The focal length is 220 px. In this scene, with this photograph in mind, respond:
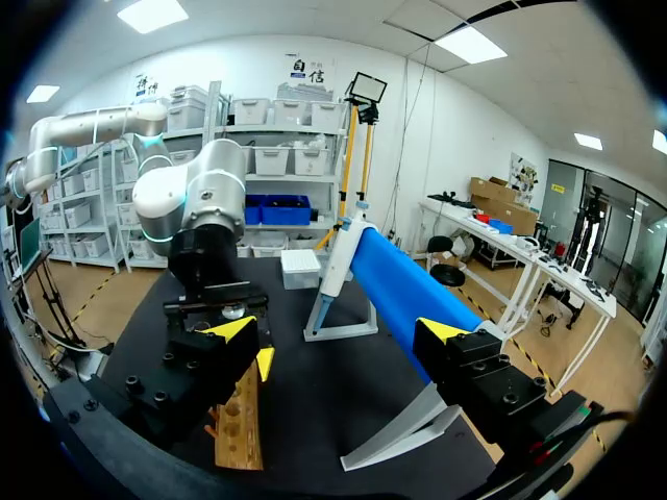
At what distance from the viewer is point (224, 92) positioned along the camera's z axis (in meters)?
1.691

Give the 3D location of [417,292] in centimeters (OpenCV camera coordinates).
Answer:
(7.1, 4.4, 18.6)

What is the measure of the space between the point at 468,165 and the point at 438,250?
6.217 feet

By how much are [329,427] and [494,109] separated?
4.224 m

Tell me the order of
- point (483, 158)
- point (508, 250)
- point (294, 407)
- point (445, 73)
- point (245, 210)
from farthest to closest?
1. point (483, 158)
2. point (445, 73)
3. point (245, 210)
4. point (508, 250)
5. point (294, 407)

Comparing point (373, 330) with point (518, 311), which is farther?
point (518, 311)

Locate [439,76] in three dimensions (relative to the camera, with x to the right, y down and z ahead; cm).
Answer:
(137.8, -226.2, 211.4)

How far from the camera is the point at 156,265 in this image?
1689 millimetres

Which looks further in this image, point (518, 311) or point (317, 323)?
point (518, 311)

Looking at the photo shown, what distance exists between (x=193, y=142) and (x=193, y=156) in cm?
49.2

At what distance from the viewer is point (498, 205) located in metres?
2.442

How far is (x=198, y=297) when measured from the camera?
0.212m

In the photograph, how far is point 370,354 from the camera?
1.335 ft

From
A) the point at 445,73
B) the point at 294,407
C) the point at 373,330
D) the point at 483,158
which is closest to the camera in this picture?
the point at 294,407

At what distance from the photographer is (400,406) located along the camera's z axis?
0.288 metres

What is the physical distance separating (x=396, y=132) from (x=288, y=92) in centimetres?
131.6

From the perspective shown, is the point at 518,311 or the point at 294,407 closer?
the point at 294,407

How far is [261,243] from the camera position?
2060 mm

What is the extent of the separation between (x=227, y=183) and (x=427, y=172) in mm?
2798

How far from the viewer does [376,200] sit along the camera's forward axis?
100.87 inches

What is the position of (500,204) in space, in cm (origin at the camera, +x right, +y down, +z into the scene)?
(225.9, -52.9, 241.0)

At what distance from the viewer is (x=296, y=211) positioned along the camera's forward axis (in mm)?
1782

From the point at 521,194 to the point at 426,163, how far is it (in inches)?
102.45
